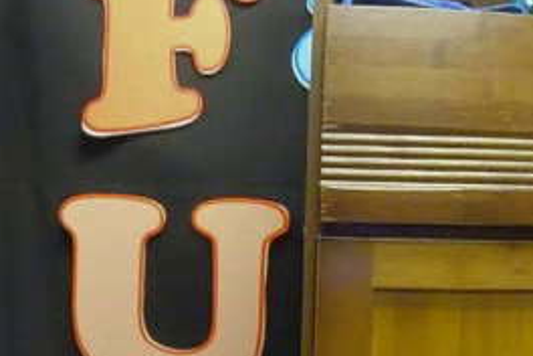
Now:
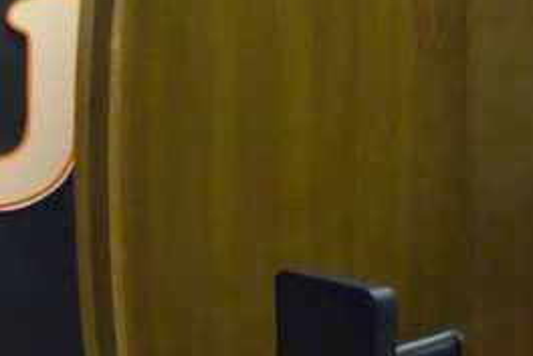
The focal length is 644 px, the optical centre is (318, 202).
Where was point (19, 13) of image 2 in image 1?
[204, 216]
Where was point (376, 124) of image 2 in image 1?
out of view
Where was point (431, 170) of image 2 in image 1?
out of view
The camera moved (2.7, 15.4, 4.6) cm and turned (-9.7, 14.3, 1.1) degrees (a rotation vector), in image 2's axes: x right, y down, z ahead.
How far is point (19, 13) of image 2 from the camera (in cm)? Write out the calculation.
Same point in image 1: (204, 216)
Lens distortion: too large to triangulate
Estimated depth ≈ 72.5 cm
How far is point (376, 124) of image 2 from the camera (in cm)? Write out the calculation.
Same point in image 1: out of view, so can't triangulate
Estimated depth ≈ 17.4 cm
